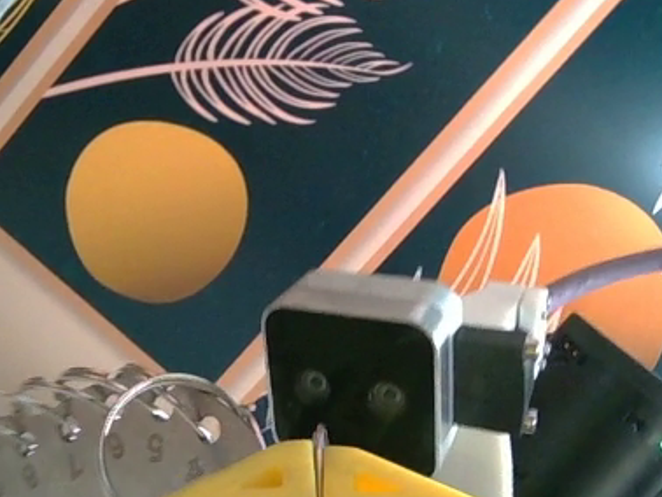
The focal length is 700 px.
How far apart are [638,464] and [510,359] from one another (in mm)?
92

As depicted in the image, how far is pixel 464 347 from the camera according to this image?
0.514 feet

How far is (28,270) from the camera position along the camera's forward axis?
2.213 feet

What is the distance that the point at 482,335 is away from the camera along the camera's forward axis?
157mm

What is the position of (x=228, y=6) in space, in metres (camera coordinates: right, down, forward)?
(-0.096, -0.227, 0.637)

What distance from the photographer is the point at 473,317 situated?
16.3 centimetres

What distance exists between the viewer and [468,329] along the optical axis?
0.16 metres

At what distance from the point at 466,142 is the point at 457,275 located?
0.13 metres

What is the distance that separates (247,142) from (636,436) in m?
0.50

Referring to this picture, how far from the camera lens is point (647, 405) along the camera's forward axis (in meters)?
0.21

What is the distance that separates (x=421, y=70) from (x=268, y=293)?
0.26 meters

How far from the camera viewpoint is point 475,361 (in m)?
0.16

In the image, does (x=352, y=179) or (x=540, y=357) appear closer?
(x=540, y=357)

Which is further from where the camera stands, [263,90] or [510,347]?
[263,90]

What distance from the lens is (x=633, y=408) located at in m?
0.21

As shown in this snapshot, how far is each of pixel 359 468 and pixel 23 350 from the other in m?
0.68

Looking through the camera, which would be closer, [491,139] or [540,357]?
[540,357]

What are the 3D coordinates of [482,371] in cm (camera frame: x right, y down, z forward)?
(3.4, 2.8, 15.7)

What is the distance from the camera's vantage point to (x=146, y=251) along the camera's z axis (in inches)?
26.44

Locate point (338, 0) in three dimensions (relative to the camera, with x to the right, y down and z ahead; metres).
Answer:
(0.007, -0.230, 0.635)

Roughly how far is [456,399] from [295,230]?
513mm
